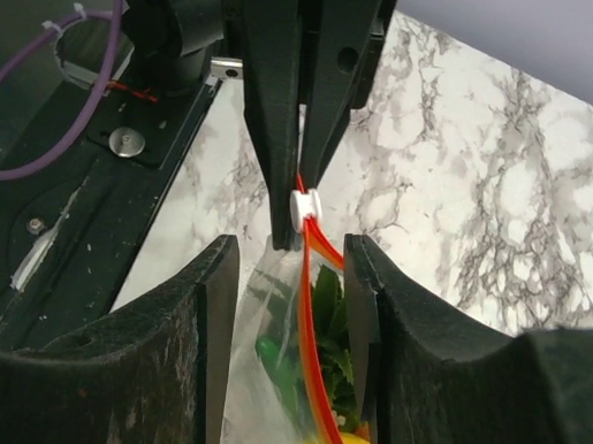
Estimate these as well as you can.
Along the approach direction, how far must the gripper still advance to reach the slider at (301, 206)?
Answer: around 3.5 cm
